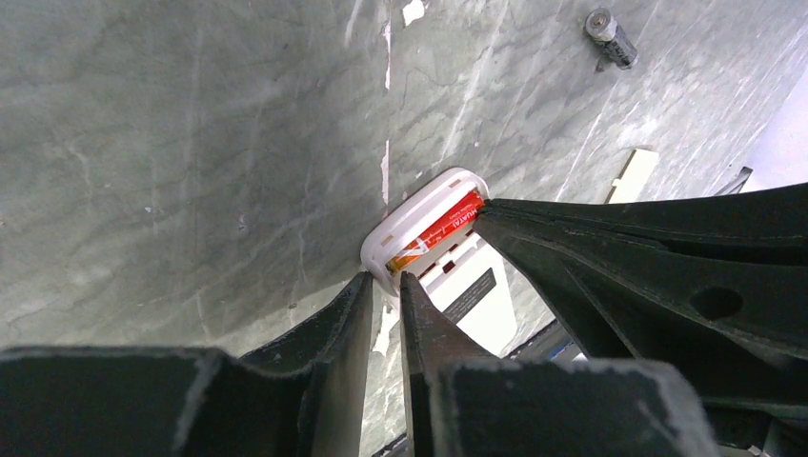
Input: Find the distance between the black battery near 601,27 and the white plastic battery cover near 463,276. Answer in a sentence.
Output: The estimated distance from the white plastic battery cover near 463,276 to the black battery near 601,27 is 11.2 cm.
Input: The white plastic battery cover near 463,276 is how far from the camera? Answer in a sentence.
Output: The white plastic battery cover near 463,276 is at a depth of 17.2 cm.
